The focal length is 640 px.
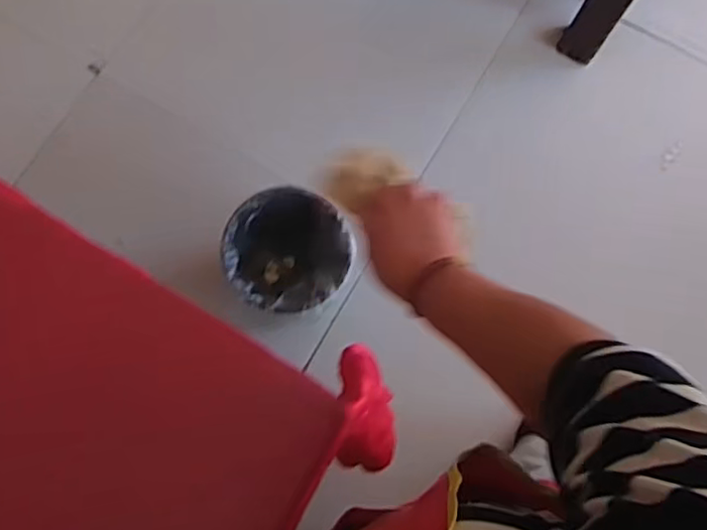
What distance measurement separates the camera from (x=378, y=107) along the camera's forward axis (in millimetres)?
1741

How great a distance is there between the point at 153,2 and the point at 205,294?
72.7cm

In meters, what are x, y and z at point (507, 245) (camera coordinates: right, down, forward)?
(0.419, -0.054, 1.732)

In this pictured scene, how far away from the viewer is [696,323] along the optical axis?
1.582 meters

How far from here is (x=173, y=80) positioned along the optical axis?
158.6 centimetres

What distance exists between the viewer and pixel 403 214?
0.601 meters

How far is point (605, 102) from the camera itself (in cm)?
151.8

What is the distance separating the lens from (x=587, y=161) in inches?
61.95

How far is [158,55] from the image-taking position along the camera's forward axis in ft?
5.091

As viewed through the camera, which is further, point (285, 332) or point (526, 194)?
point (526, 194)

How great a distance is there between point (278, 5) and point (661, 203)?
3.530 feet

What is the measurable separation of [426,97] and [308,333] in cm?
75.2

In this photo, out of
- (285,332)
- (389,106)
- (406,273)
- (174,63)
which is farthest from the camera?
(389,106)

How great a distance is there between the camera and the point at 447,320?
55.4cm

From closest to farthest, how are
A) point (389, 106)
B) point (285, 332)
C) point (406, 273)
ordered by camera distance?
point (406, 273)
point (285, 332)
point (389, 106)

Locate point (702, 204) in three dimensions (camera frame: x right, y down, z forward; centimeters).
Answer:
(82.0, -14.4, 150.2)

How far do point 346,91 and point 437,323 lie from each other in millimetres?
1287

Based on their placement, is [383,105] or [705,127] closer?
[705,127]

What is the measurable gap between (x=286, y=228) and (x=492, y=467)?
982mm

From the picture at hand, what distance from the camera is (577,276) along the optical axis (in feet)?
5.524

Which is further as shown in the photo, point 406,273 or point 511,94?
point 511,94

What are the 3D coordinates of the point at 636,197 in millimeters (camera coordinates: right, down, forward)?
(689, -163, 1553)

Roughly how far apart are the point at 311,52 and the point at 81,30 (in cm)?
57.1
